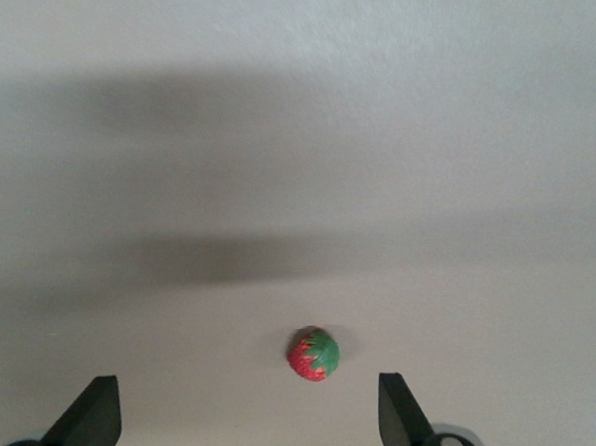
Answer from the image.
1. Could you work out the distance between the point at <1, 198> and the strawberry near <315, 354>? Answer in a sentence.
From the point at <1, 198> to the strawberry near <315, 354> it is 8.8 inches.
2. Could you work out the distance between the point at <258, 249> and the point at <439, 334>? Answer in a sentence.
From the point at <258, 249> to the point at <439, 334> it is 5.8 inches.
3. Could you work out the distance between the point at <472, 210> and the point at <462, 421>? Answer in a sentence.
From the point at <472, 210> to the point at <462, 421> it is 7.0 inches.
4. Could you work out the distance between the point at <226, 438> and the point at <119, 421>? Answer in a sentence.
From the point at <226, 438> to the point at <119, 421> it is 8.6 inches.
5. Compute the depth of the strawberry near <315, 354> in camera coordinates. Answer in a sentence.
Relative to the camera, the strawberry near <315, 354> sits at a depth of 11.7 inches.
